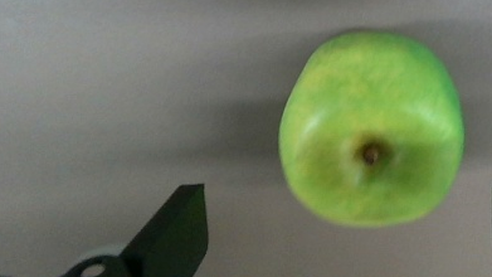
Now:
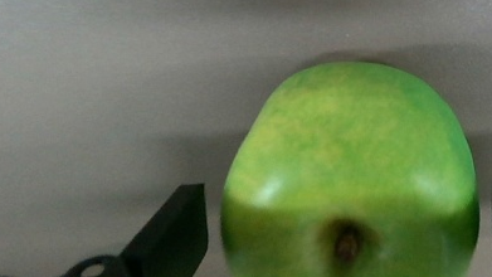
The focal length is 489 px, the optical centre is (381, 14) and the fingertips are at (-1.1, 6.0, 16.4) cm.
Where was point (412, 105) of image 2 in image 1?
[414, 57]
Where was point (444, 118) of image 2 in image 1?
[438, 68]
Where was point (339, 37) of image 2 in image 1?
[356, 16]
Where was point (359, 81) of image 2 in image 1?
[376, 42]
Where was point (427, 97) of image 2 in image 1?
[425, 54]
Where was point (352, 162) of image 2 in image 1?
[374, 93]
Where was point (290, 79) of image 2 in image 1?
[324, 44]
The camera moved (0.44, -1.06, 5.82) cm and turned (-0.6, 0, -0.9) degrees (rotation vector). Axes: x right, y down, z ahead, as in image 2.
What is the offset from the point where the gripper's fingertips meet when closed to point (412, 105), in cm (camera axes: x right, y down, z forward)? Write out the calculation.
Match in image 1: (414, 57)
Lens distortion: small
With the camera's turn undone = (414, 57) rotated by (0.6, 0, 0.9) degrees = (413, 52)
Parallax in y = 52 - 105 = -53 px
Pixels from centre = 52 - 14 = 38 px
Depth = (focal length * move down - pixels from centre * move ahead) / parallax = (489 * (-1.06) - 38 * 5.82) / (-53) = (-518.34 - 221.16) / (-53) = -739.5 / (-53) = 14.0 cm
Right of the camera = (x - centre x) * depth / focal length = (412 - 381) * 14.0 / 489 = 0.9 cm
Down from the camera = (y - centre y) * depth / focal length = (105 - 14) * 14.0 / 489 = 2.6 cm
From the fingertips = (right, down, depth) - fingertips = (0.9, 2.6, 14.0) - (-1.1, 6.0, 16.4) = (2.0, -3.4, -2.4) cm
Between the fingers? no
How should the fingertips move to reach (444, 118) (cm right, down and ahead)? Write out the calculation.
Match in image 1: (438, 68)
Lens distortion: small
With the camera's turn undone = (438, 68) rotated by (0.6, 0, 0.9) degrees = (437, 64)
Parallax in y = 64 - 118 = -54 px
Pixels from centre = 64 - 14 = 50 px
Depth = (focal length * move down - pixels from centre * move ahead) / parallax = (489 * (-1.06) - 50 * 5.82) / (-54) = (-518.34 - 291) / (-54) = -809.34 / (-54) = 15.0 cm
Right of the camera = (x - centre x) * depth / focal length = (444 - 381) * 15.0 / 489 = 1.9 cm
Down from the camera = (y - centre y) * depth / focal length = (118 - 14) * 15.0 / 489 = 3.2 cm
From the fingertips = (right, down, depth) - fingertips = (1.9, 3.2, 15.0) - (-1.1, 6.0, 16.4) = (3.0, -2.8, -1.4) cm
Between the fingers? no
